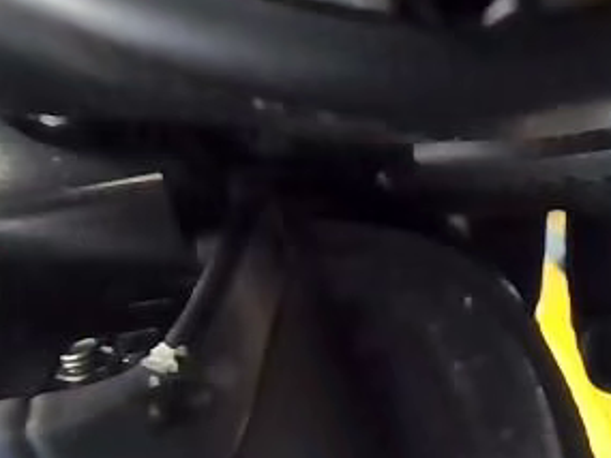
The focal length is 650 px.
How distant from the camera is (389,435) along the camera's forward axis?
0.259ft

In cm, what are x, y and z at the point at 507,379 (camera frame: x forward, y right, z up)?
(7.9, 2.6, -1.9)

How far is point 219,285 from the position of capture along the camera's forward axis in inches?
2.53

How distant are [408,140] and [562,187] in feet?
0.084

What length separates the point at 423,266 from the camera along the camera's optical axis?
0.262ft

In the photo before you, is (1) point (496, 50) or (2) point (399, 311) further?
(2) point (399, 311)

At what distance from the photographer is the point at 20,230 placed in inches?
2.84

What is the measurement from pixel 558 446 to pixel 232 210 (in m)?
0.050

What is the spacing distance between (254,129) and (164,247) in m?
0.016

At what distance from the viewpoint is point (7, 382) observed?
6.9 cm

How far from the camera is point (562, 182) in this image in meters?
0.073

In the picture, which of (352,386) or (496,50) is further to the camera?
(352,386)

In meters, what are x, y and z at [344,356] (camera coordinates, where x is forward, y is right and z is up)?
(0.078, 0.005, -0.016)

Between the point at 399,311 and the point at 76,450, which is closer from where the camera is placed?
the point at 76,450

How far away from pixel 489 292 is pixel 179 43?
47mm

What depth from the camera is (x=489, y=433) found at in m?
0.078

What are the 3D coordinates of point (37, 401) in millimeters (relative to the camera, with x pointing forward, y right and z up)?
(58, -23, -15)

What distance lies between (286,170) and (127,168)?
0.63 inches

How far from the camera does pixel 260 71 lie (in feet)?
0.178

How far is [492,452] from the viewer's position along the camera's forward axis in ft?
0.256

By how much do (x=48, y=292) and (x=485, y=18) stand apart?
0.052 metres
